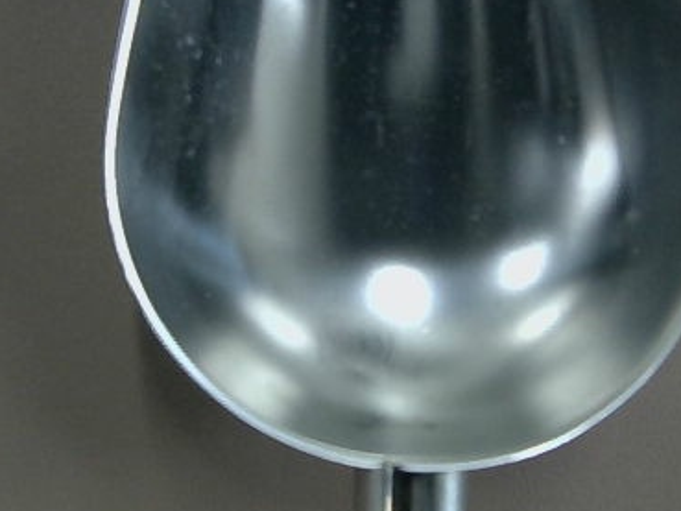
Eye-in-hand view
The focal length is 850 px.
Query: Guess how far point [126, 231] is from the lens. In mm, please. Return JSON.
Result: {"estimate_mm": 153}
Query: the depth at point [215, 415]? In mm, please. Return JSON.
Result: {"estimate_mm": 179}
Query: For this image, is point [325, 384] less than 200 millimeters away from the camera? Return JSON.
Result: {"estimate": true}
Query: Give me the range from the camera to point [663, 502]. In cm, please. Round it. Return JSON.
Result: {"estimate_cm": 19}
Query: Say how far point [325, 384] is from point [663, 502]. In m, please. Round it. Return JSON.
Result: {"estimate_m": 0.09}
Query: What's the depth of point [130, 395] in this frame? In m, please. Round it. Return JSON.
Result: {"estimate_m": 0.18}
